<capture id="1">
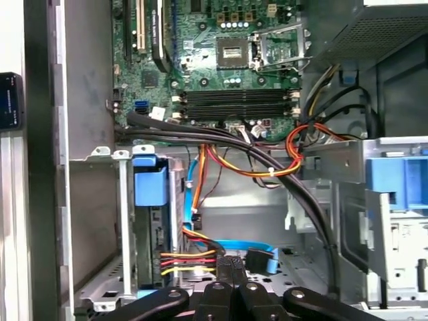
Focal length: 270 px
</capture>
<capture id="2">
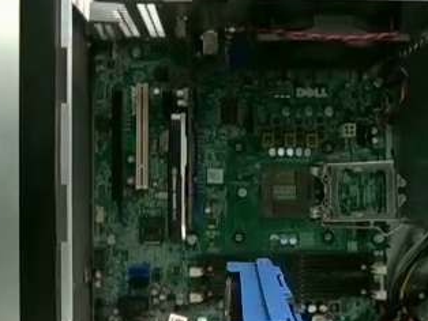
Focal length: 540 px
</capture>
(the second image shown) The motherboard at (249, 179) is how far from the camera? Looks like 448 mm.
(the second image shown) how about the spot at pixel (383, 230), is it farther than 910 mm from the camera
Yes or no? No.
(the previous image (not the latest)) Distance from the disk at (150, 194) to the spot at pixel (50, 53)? Around 128 mm, point to point.
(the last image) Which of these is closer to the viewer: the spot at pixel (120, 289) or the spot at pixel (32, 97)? It looks like the spot at pixel (32, 97) is nearer.
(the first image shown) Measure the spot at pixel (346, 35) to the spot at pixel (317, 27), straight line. I get 57 mm.
